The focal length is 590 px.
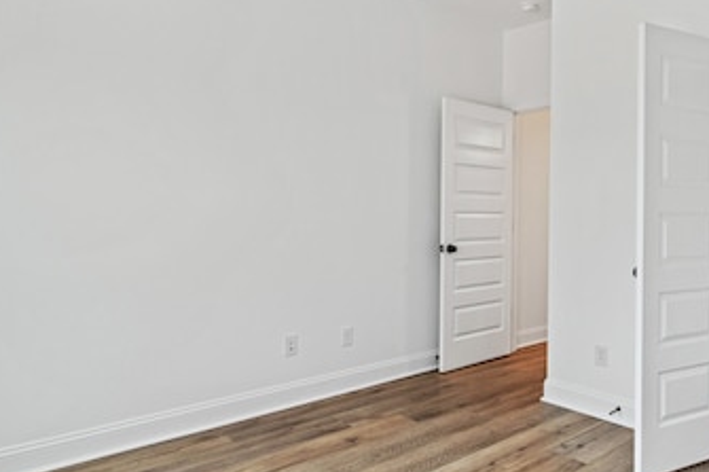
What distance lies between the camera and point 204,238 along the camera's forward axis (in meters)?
3.58

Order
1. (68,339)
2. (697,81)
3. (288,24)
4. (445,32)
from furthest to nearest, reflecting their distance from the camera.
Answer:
(445,32) → (288,24) → (68,339) → (697,81)

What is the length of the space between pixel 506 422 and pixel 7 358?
2.55 meters

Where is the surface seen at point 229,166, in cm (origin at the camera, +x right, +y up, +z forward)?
(-69, 42, 364)

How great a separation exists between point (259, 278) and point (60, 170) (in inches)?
47.2

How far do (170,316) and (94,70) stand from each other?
133cm

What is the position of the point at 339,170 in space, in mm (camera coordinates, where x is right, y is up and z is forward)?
(-69, 453, 4088)

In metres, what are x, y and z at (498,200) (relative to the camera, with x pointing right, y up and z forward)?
(1.22, 0.30, 4.79)

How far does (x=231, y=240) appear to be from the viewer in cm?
368

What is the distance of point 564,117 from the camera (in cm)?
366

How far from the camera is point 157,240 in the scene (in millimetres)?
3439

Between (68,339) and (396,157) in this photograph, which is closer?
(68,339)

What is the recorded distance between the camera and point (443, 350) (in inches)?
179

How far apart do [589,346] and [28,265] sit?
3048mm

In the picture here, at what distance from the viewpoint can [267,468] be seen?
307cm

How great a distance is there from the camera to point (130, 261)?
337 centimetres

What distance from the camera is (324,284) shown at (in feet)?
13.3

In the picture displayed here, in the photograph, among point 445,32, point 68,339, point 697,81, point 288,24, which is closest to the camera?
point 697,81

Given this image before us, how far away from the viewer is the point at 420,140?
4475 mm

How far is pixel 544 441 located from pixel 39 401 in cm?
252

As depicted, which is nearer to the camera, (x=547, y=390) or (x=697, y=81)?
(x=697, y=81)

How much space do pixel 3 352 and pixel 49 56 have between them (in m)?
1.40

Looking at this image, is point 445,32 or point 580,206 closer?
point 580,206
